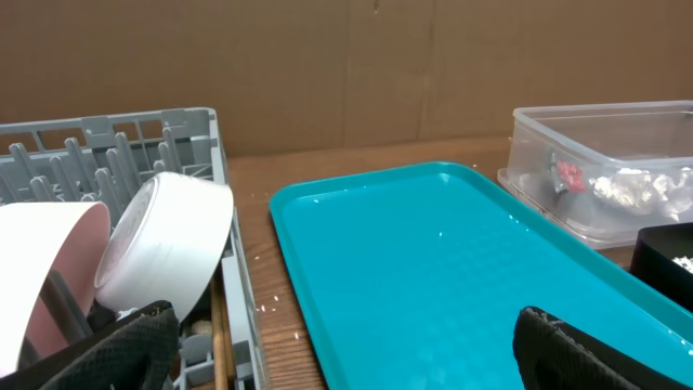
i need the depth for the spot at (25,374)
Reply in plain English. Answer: 5.8 centimeters, roughly.
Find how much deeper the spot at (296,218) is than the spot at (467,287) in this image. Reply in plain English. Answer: Depth difference is 9.7 centimeters.
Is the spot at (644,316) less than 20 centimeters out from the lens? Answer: No
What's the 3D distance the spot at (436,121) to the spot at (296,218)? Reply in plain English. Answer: I'd say 36.0 centimeters.
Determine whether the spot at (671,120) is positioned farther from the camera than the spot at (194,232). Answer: Yes
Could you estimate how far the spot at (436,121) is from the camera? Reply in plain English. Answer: Roughly 65.5 centimeters.
